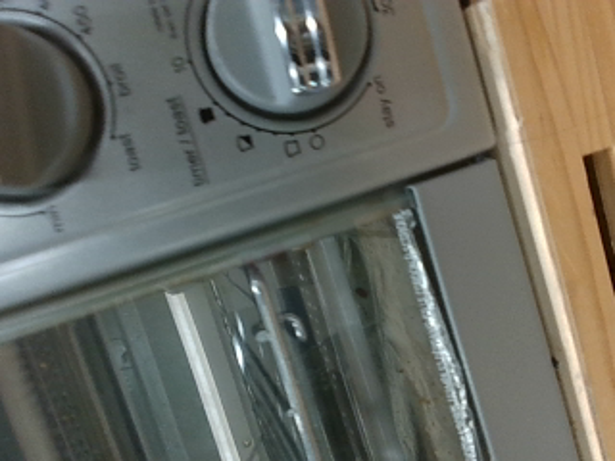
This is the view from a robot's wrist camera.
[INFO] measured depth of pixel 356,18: 5.1 inches.
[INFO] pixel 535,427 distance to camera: 5.9 inches.
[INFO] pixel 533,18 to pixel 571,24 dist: 0.4 inches.
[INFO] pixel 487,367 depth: 5.8 inches.
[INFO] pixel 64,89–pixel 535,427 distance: 5.4 inches.
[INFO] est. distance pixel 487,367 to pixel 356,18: 3.5 inches.
